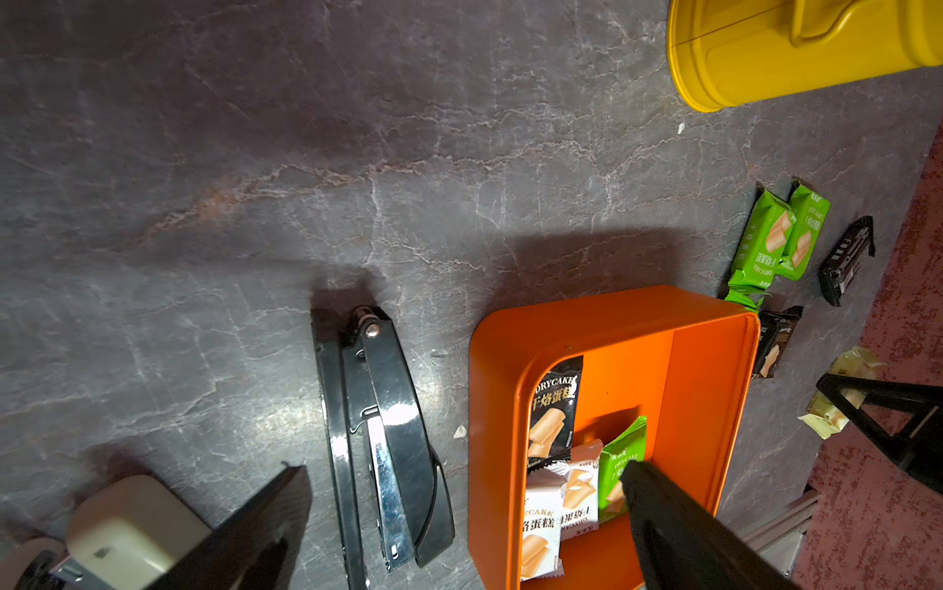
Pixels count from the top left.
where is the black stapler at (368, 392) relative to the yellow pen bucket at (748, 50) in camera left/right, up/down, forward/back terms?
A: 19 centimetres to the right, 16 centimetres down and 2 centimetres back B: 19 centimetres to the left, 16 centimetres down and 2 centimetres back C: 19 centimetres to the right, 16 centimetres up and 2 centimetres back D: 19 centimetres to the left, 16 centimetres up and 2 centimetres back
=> B
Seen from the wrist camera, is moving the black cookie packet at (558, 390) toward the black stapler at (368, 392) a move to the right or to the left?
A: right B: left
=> B
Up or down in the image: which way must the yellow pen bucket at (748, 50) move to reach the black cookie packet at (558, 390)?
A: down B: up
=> A
